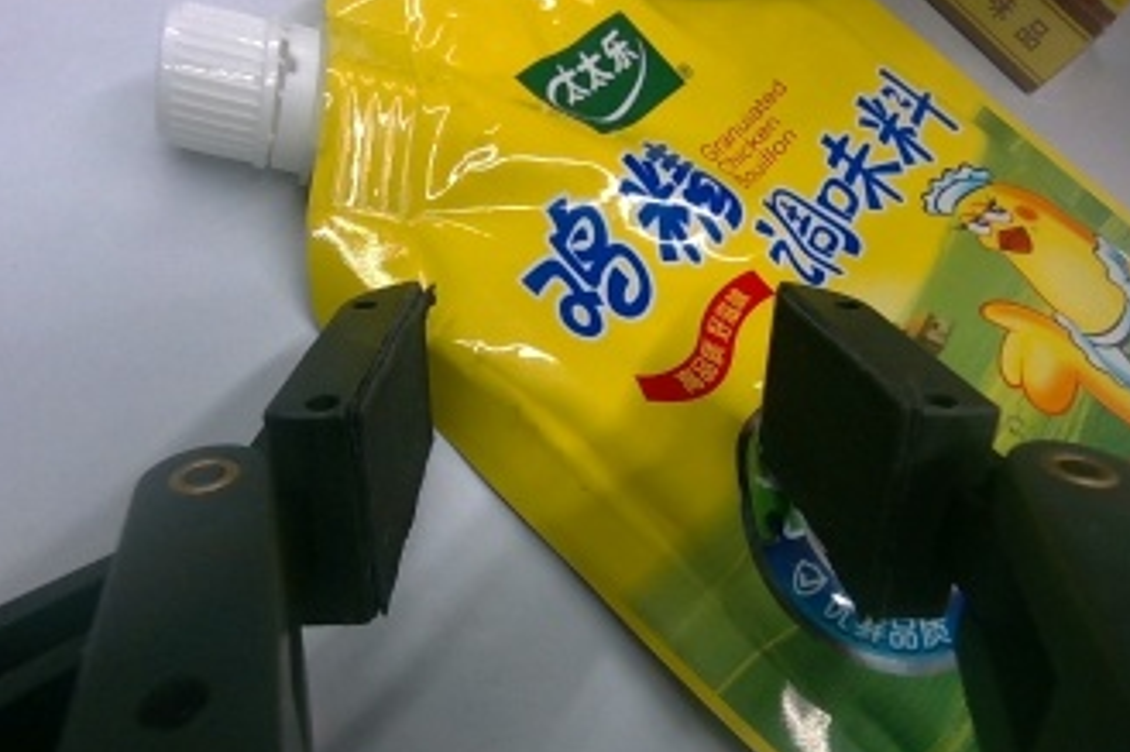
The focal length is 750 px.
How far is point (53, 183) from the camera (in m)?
0.101
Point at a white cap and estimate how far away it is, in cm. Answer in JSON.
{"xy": [235, 60], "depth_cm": 10.4}
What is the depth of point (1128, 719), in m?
0.048
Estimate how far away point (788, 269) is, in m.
0.123
